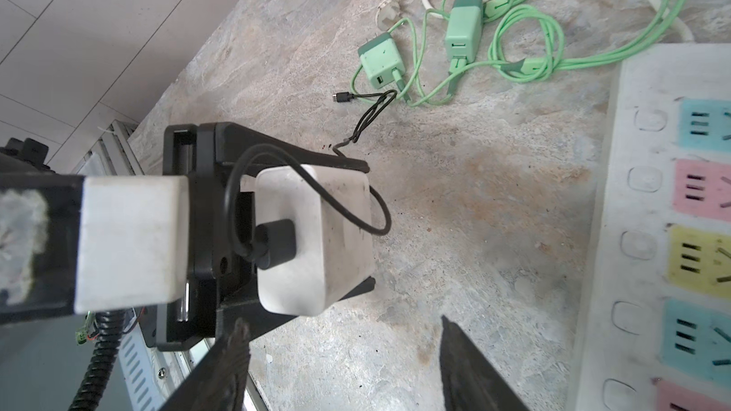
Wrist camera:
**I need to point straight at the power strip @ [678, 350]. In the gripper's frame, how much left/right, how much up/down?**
Right by 0.190 m and down by 0.074 m.

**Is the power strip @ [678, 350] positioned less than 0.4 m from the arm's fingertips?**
Yes.

